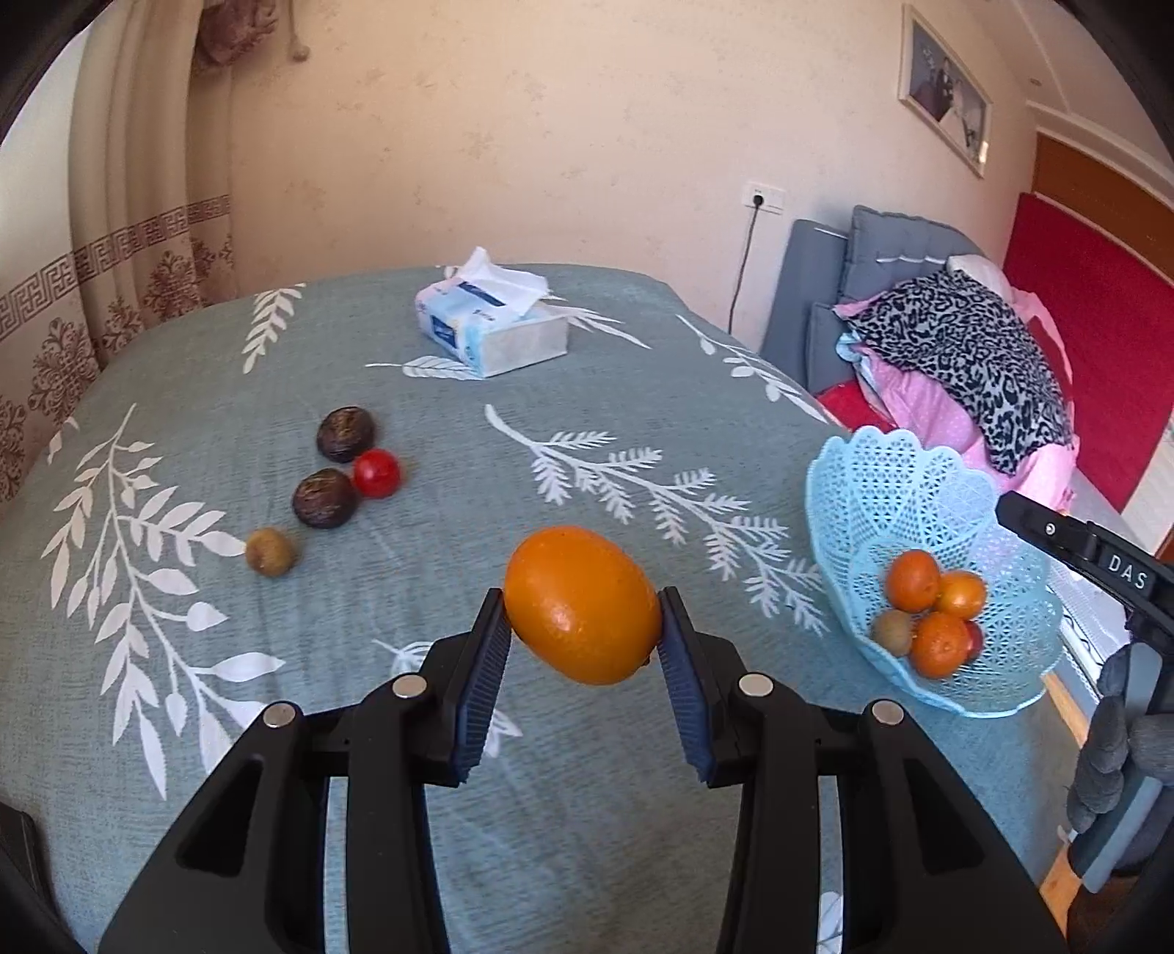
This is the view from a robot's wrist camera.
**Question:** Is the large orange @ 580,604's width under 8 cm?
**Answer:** Yes.

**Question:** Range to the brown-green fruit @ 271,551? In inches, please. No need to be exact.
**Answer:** 7 in.

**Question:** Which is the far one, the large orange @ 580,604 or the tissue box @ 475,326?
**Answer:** The tissue box.

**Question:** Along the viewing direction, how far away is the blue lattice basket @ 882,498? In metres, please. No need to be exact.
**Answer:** 0.28 m.

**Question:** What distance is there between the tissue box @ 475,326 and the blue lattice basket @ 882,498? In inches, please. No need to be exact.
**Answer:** 13 in.

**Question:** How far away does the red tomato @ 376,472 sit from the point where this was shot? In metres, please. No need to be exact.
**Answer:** 0.24 m.

